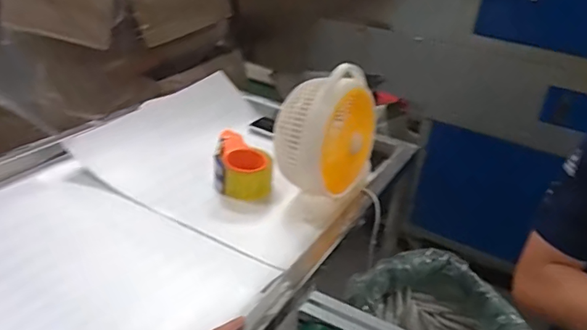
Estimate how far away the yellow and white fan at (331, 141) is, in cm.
86.3
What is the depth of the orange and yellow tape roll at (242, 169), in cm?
92.1
